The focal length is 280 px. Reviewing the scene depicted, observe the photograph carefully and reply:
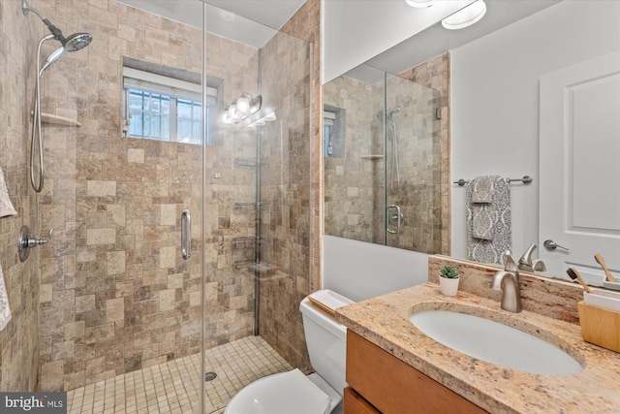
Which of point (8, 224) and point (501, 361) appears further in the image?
point (8, 224)

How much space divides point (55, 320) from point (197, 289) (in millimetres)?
779

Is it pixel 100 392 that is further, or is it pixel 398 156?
pixel 100 392

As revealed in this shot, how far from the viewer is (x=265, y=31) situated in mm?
1873

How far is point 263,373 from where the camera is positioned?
5.97ft

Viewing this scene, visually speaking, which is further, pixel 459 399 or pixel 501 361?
pixel 501 361

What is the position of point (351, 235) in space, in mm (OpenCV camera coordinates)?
(246, 168, 1658)

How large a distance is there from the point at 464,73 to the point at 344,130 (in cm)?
74

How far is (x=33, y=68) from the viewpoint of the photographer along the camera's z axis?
146 centimetres

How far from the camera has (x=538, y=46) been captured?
2.89 ft

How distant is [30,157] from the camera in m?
1.46

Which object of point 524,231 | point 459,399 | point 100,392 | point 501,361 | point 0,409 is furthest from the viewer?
point 100,392

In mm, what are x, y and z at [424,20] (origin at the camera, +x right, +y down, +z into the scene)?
(510, -826, 1235)

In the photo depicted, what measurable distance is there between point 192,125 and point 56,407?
5.66 feet

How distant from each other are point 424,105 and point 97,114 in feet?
6.06

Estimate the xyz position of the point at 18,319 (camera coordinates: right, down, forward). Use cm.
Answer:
(-137, 53, 131)

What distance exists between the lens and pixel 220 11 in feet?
5.65

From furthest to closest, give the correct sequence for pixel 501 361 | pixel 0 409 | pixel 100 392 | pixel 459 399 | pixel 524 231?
pixel 100 392 > pixel 0 409 > pixel 524 231 > pixel 501 361 > pixel 459 399

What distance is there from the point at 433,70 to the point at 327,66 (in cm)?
82

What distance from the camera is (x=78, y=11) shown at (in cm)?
158

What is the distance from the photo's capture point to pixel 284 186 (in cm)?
189

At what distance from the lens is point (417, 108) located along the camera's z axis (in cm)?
124

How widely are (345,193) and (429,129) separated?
25.6 inches
